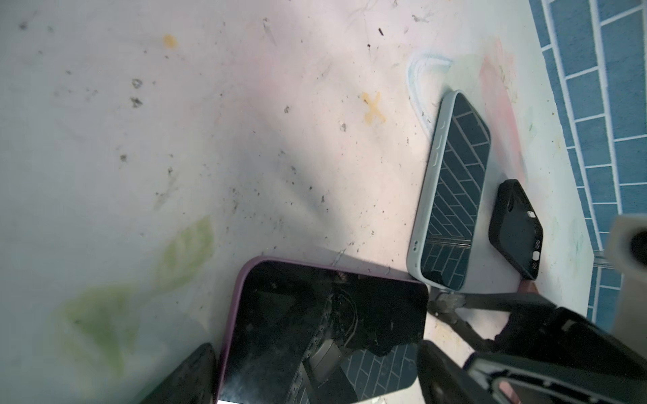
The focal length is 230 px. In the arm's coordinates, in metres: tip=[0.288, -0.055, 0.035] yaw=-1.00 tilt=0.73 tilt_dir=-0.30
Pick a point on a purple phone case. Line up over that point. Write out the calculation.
Purple phone case: at (398, 275)
Spot straight below the gripper: (288, 331)
Error right in the picture: about 0.089 m
Error up in the picture: about 0.012 m
Picture right, in the arm's axes = (cos(yaw), sin(yaw)) = (cos(-1.00), sin(-1.00)) = (0.540, -0.841)
Picture up, in the arm's axes = (-sin(yaw), cos(yaw)) = (0.841, 0.540)
Move = error right * picture right + error up * picture up = 0.089 * (0.540, -0.841) + 0.012 * (0.841, 0.540) = (0.058, -0.068) m
Goal = tip + move = (0.288, -0.055) + (0.058, -0.068) = (0.346, -0.123) m
Distance to move = sqrt(0.058^2 + (-0.068)^2) = 0.089 m
Lined up before moving (within 0.02 m)? 0.089 >= 0.02, so no
